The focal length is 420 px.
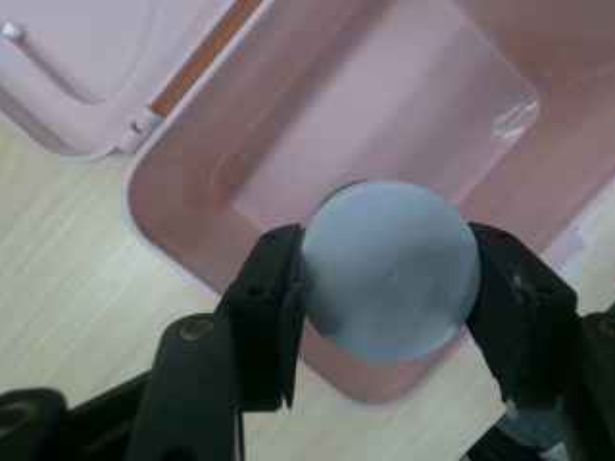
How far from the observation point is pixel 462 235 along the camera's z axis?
83 millimetres

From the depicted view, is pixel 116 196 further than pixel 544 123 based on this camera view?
Yes

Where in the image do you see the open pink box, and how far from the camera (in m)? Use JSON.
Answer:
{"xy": [612, 173], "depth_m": 0.173}

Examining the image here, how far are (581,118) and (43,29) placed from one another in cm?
28.5

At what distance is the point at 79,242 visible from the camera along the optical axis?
30.9cm

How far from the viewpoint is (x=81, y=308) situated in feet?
1.043

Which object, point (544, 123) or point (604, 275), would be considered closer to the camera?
point (544, 123)

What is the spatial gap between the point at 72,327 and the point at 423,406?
0.275m

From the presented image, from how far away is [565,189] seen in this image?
195 mm

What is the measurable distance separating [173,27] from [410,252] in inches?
6.24

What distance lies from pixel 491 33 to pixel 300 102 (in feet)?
0.449

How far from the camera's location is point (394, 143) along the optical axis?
0.290 meters

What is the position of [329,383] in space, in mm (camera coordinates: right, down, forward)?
(10, 69, 187)

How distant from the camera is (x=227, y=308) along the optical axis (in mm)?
73

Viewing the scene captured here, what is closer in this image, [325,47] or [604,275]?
[325,47]

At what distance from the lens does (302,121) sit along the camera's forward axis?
0.948 ft

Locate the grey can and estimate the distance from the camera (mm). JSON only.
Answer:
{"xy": [389, 269], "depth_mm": 83}

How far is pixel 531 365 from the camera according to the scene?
0.225ft

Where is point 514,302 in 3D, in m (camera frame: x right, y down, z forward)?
(0.036, 0.013, 0.070)
